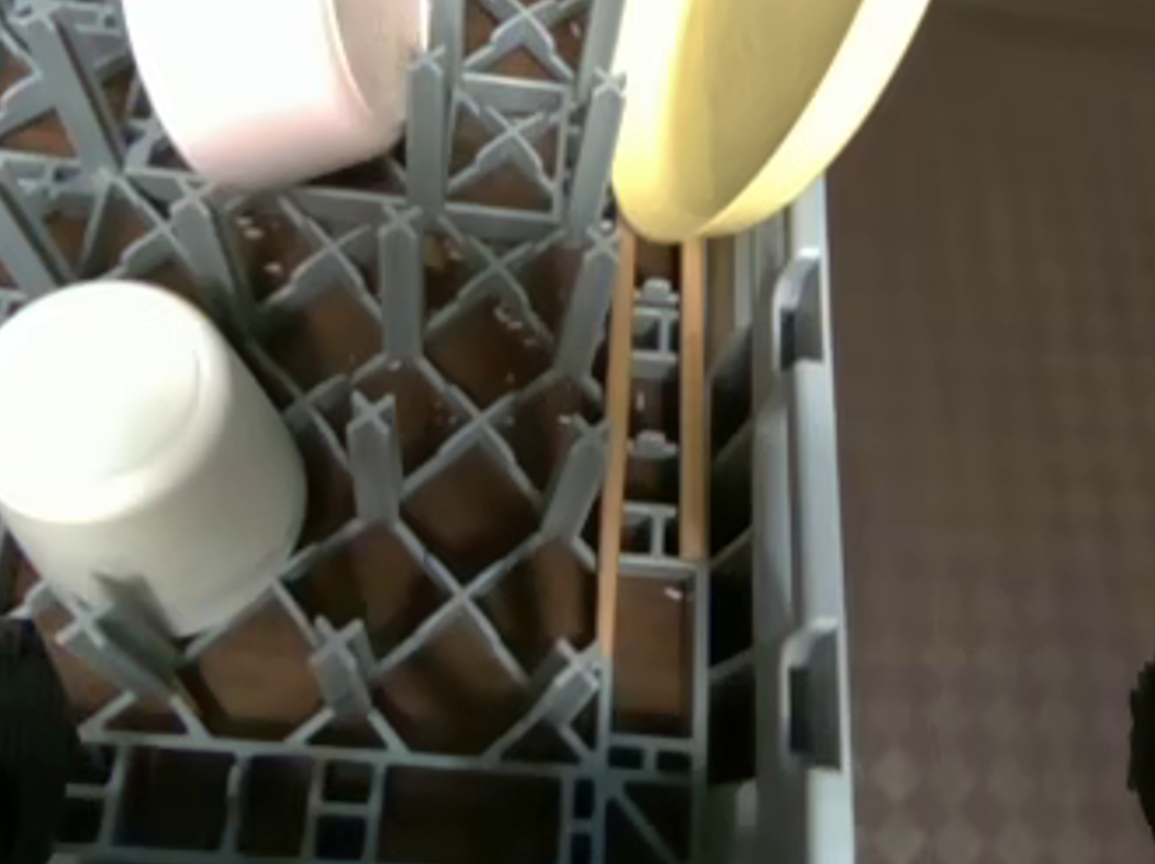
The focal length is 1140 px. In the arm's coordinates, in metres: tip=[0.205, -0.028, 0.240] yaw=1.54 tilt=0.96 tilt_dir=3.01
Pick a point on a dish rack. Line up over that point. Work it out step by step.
Dish rack: pixel (376, 739)
Going straight down, the gripper lands at: (463, 829)
Gap right in the picture ≈ -0.026 m
Gap up in the picture ≈ 0.022 m
Picture right, in the arm's axes = (cos(yaw), sin(yaw)) = (cos(1.54), sin(1.54)) = (0.031, 1.000)
Picture up, in the arm's axes = (-sin(yaw), cos(yaw)) = (-1.000, 0.031)
Move = gap right × picture right + gap up × picture up = -0.026 × (0.031, 1.000) + 0.022 × (-1.000, 0.031) = (-0.023, -0.025) m
Target = tip + move = (0.205, -0.028) + (-0.023, -0.025) = (0.182, -0.053) m
Length of the move = √((-0.023)² + (-0.025)²) = 0.034 m
Lined up to begin with (within 0.02 m)? 0.034 ≥ 0.02, so no
